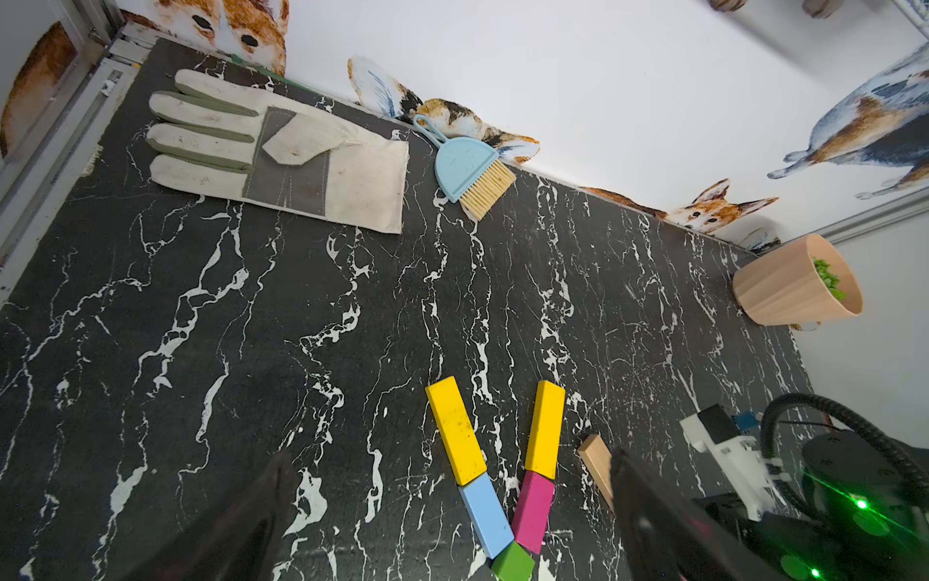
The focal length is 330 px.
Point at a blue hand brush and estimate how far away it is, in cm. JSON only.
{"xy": [472, 176], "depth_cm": 44.5}
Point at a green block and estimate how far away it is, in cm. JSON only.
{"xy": [514, 563], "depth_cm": 29.0}
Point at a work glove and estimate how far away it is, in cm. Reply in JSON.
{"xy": [324, 170], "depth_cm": 36.6}
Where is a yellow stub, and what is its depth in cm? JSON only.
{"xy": [453, 420], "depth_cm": 31.5}
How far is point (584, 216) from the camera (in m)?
0.52
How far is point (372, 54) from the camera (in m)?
0.39
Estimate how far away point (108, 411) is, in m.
0.24
